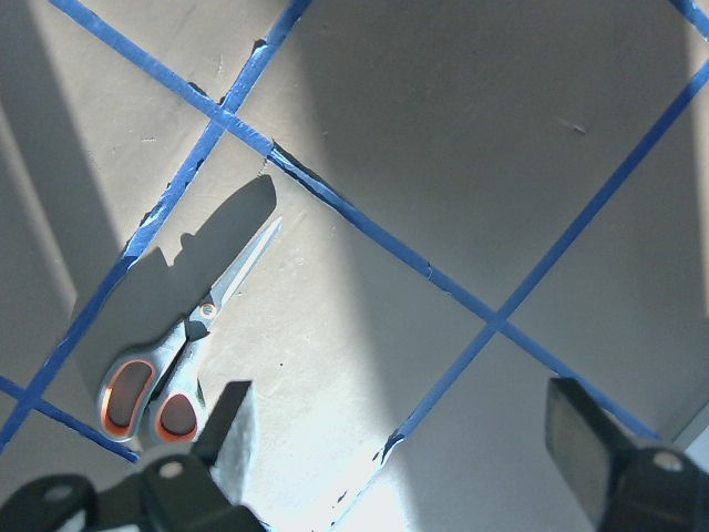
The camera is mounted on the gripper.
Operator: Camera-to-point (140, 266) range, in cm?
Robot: 34.0 cm
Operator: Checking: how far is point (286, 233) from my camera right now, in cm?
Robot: 34.4 cm
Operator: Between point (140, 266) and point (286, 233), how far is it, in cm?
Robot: 9.8 cm
